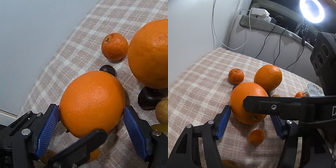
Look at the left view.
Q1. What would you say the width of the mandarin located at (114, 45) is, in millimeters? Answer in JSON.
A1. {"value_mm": 39}

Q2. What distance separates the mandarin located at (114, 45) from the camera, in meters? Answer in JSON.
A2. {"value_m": 0.159}

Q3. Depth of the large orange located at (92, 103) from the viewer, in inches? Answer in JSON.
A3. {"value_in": 4.1}

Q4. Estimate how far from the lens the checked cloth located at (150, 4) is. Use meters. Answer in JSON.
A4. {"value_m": 0.187}

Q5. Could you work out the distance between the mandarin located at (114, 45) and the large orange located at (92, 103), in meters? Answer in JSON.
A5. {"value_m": 0.087}

